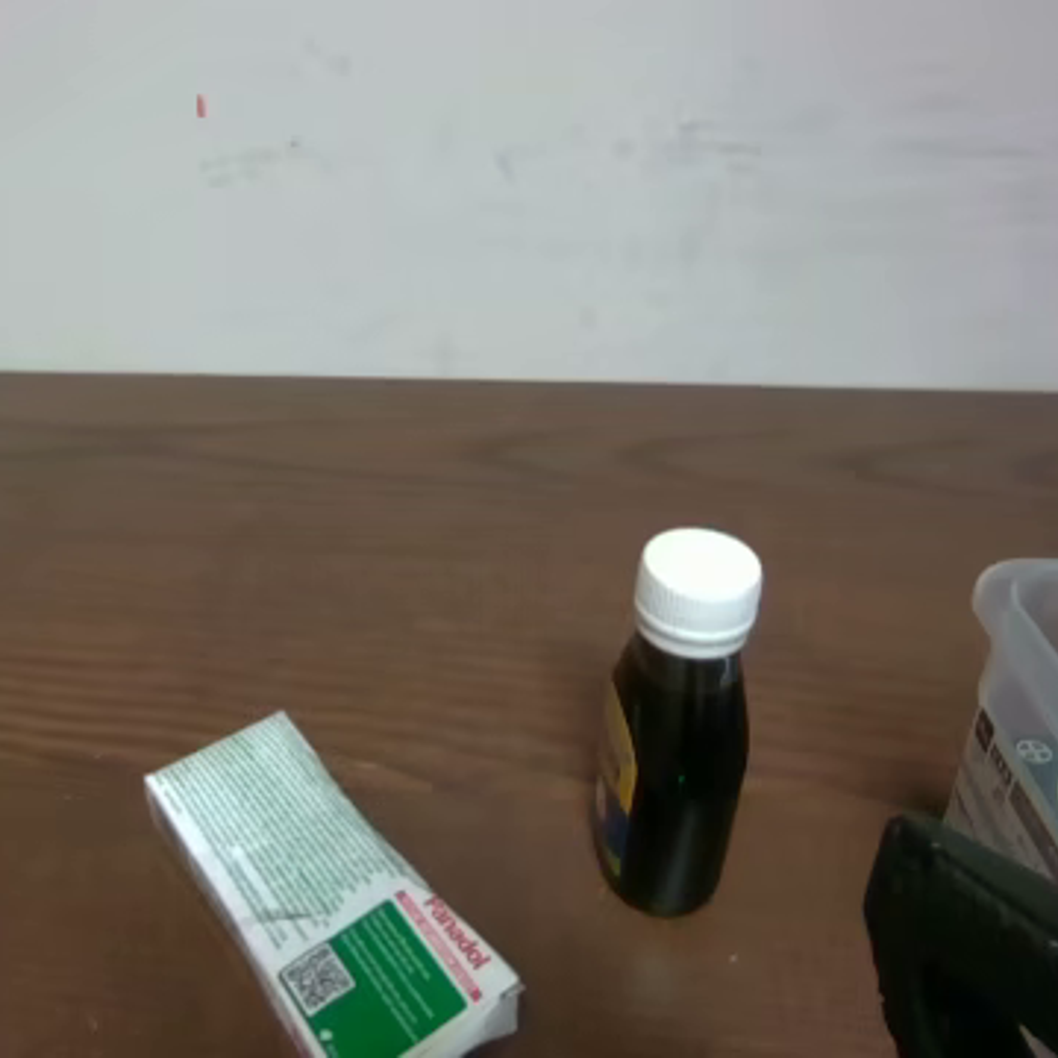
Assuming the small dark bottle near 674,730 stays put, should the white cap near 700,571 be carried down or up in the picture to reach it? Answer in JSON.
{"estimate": "down"}
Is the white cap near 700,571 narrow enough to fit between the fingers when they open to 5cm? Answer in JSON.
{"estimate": true}
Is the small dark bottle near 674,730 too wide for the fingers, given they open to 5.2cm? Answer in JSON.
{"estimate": false}
